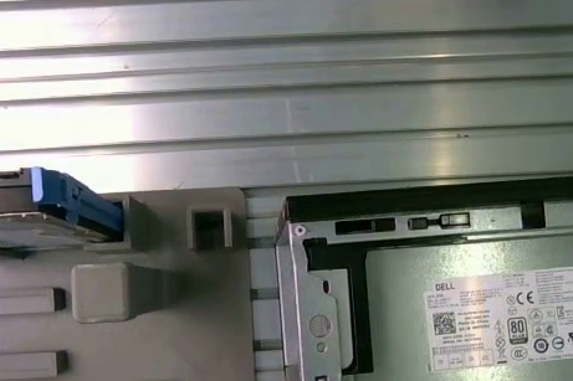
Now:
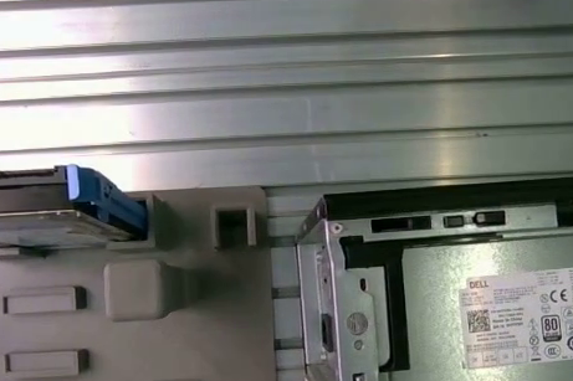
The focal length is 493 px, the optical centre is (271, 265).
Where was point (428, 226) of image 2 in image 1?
[392, 228]
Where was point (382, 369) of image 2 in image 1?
[345, 371]
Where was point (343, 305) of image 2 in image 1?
[305, 308]
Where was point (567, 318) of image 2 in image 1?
[533, 320]
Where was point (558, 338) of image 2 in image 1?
[525, 340]
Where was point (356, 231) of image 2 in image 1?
[319, 233]
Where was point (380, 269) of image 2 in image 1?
[344, 272]
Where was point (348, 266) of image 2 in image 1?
[311, 268]
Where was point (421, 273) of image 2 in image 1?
[386, 275]
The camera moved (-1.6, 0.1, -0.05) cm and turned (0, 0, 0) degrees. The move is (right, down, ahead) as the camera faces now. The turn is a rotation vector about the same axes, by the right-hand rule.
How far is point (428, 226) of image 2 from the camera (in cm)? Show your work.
Match in image 1: (392, 228)
Lens distortion: small
Corrected for the turn = (392, 228) rotated by (0, 0, 0) degrees = (392, 228)
Parallax in x = 392 - 428 = -36 px
Pixels from centre = 392 - 271 = 121 px
Depth = (focal length * move right - pixels from centre * move ahead) / parallax = (493 * (-1.6) - 121 * (-0.05)) / (-36) = (-788.8 - (-6.05)) / (-36) = -782.75 / (-36) = 21.7 cm
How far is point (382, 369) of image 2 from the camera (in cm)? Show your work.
Match in image 1: (345, 371)
Lens distortion: small
Corrected for the turn = (345, 371) rotated by (0, 0, 0) degrees = (345, 371)
Parallax in x = 345 - 382 = -37 px
Pixels from centre = 345 - 271 = 74 px
Depth = (focal length * move right - pixels from centre * move ahead) / parallax = (493 * (-1.6) - 74 * (-0.05)) / (-37) = (-788.8 - (-3.7)) / (-37) = -785.1 / (-37) = 21.2 cm
